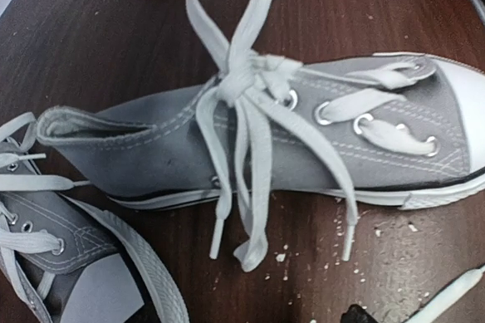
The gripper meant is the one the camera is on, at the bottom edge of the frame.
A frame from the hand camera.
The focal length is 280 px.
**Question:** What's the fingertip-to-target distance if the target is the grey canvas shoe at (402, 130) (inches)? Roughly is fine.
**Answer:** 4 in.

